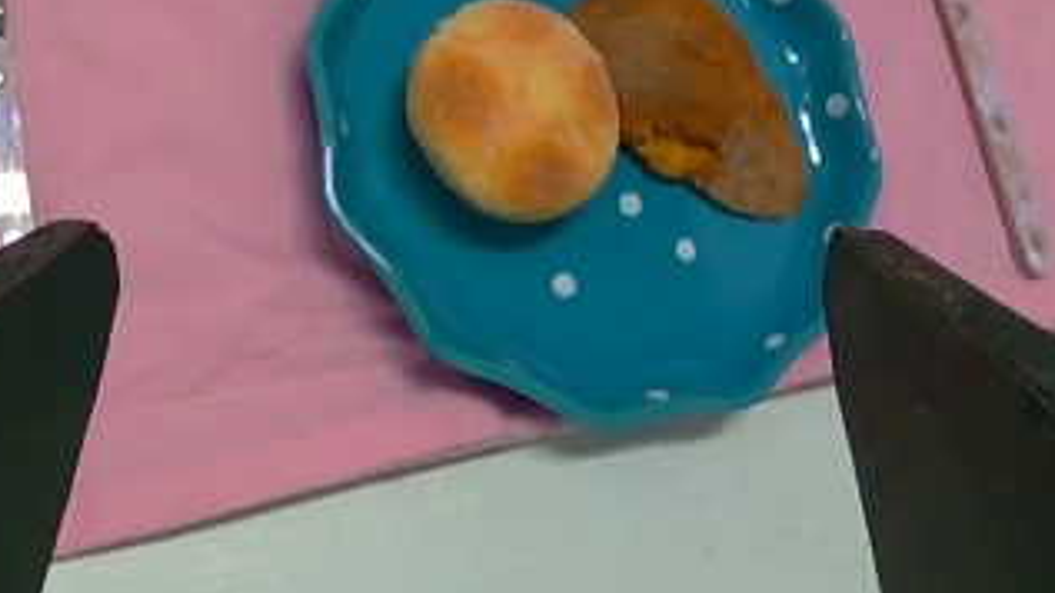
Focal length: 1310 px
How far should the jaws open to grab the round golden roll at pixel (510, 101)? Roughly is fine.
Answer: 6 centimeters
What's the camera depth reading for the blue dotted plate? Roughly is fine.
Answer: 41 centimeters
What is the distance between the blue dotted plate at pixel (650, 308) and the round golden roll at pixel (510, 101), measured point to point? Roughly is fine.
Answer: 9 centimeters
